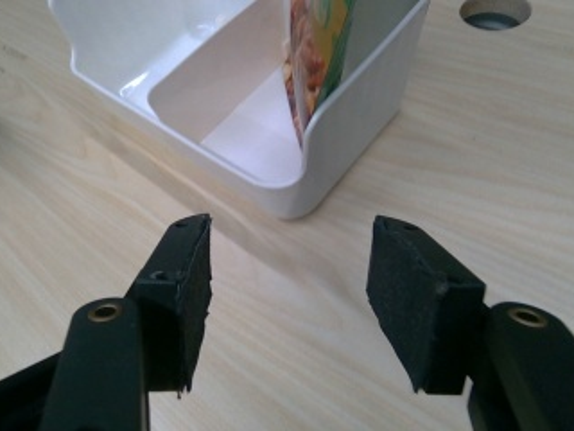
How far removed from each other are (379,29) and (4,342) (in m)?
0.281

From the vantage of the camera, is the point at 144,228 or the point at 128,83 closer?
the point at 144,228

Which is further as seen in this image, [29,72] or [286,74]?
[29,72]

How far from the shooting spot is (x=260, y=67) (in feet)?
0.981

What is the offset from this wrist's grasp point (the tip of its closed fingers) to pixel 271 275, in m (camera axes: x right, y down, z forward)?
(-0.008, 0.027, 0.117)

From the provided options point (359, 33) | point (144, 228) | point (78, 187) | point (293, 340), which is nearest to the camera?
point (359, 33)

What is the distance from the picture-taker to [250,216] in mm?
251

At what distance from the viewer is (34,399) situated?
0.059 meters

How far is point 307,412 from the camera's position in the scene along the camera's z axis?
192mm

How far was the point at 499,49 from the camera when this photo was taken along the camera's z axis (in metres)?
0.297

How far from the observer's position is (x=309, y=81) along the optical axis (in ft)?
0.607

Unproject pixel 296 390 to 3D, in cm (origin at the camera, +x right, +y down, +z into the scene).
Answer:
(0.5, 8.8, 19.7)

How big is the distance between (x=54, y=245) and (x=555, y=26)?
1.293 ft

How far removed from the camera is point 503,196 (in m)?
0.237

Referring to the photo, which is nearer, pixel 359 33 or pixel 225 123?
pixel 359 33

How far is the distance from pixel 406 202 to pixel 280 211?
0.253 ft

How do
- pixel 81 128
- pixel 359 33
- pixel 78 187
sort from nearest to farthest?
pixel 359 33 < pixel 78 187 < pixel 81 128

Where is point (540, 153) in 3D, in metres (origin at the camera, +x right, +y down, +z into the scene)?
(0.152, -0.037, 0.248)

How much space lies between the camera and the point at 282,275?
0.750ft

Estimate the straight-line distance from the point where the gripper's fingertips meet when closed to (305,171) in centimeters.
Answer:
8.8

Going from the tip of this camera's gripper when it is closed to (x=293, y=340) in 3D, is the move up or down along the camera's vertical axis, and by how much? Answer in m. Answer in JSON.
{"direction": "down", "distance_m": 0.058}

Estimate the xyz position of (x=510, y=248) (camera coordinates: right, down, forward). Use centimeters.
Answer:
(12.0, 1.8, 22.1)

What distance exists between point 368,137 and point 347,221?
0.054m

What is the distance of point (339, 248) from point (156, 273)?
0.169m

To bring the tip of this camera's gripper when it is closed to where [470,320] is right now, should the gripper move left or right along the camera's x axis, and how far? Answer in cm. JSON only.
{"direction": "right", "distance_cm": 3.4}

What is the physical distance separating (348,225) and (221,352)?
0.104 metres

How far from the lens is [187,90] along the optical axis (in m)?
0.254
